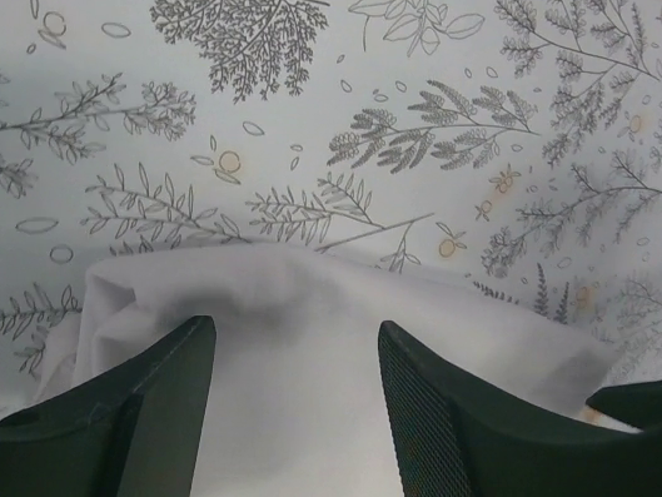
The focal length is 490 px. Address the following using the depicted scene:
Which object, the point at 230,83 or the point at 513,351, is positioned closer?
the point at 230,83

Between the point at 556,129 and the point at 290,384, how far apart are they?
0.174 metres

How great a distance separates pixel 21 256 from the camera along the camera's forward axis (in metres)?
0.142

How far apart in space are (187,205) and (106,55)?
2.01 inches

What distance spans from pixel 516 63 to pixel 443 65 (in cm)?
4.1

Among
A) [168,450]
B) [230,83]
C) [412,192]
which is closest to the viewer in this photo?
[168,450]

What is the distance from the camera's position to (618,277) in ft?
0.961

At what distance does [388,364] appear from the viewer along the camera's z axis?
0.131 m

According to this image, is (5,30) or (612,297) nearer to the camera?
(5,30)

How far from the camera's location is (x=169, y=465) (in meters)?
0.098

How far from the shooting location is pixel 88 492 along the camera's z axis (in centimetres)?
6.0

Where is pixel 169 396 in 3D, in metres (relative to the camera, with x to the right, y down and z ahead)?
(-0.034, 0.031, 0.099)

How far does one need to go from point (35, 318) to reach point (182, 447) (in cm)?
7.4

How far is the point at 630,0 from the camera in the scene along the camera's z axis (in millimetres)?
249

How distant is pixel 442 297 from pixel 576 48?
136mm

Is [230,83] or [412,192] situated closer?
[230,83]

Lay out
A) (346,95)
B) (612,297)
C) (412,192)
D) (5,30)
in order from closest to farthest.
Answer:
(5,30)
(346,95)
(412,192)
(612,297)

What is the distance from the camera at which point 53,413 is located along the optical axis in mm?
73

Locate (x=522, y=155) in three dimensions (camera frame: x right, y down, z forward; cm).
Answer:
(8.9, -4.3, 23.6)

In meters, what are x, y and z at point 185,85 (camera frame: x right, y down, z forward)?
(-0.047, -0.052, 0.157)

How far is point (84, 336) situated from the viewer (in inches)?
5.80

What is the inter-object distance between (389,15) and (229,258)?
0.357 ft

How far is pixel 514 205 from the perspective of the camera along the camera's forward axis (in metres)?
0.240
